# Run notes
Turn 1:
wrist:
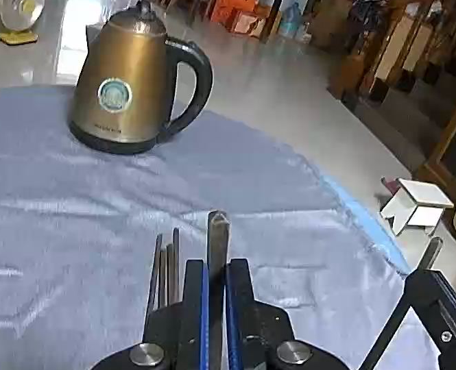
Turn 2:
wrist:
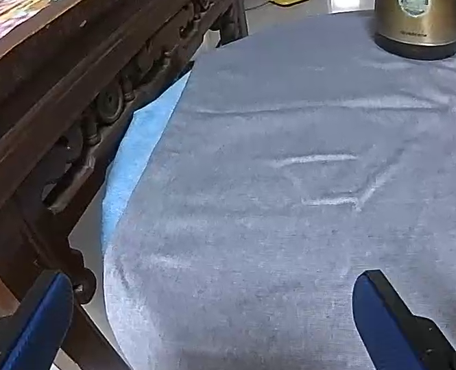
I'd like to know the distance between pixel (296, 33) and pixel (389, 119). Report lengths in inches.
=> 12.6 in
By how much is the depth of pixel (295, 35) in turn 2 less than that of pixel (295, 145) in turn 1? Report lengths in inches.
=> 66.2 in
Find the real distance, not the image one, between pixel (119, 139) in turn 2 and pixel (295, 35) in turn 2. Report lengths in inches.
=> 15.5 in
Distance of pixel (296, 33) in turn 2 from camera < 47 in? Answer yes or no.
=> yes
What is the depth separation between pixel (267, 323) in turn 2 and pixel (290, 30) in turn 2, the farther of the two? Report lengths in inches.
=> 17.0 in
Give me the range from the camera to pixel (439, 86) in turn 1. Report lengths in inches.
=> 127.0 in
